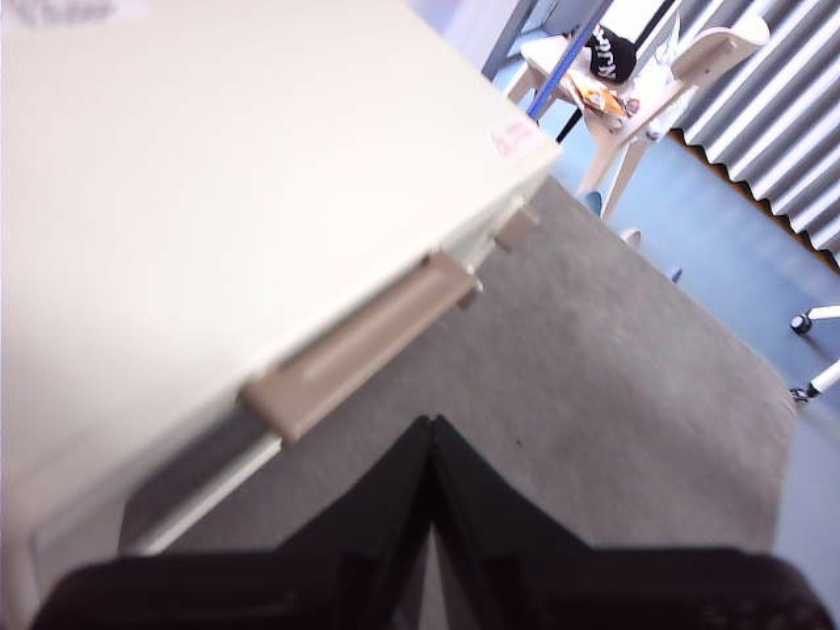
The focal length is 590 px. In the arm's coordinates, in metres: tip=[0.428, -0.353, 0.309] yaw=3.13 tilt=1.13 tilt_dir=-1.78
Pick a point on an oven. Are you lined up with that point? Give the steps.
Oven: pixel (198, 197)
Going straight down, the gripper lands at: (325, 583)
Error right in the image ≈ -0.073 m
Error up in the image ≈ 0.135 m
Image right, in the arm's axes = (cos(yaw), sin(yaw)) = (cos(3.13), sin(3.13)) = (-1.000, 0.012)
Image up, in the arm's axes = (-sin(yaw), cos(yaw)) = (-0.012, -1.000)
Move = error right · image right + error up · image up = -0.073 · (-1.000, 0.012) + 0.135 · (-0.012, -1.000) = (0.071, -0.136) m
Target = tip + move = (0.428, -0.353) + (0.071, -0.136) = (0.499, -0.489) m
Length of the move = √(0.071² + (-0.136)²) = 0.153 m
Lined up (within 0.02 m)? 0.153 ≥ 0.02, so no
